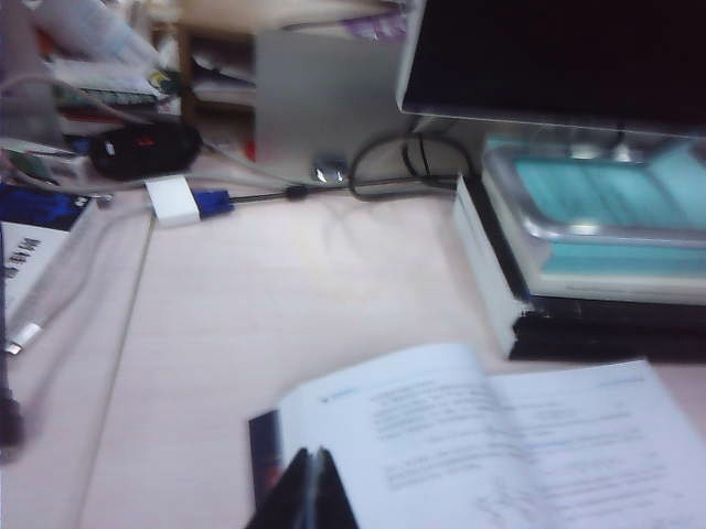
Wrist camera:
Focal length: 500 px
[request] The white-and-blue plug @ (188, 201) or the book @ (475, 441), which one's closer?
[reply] book
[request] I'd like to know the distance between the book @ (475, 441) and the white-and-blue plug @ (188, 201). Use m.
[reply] 0.366
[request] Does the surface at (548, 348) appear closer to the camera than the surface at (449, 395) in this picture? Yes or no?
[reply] no
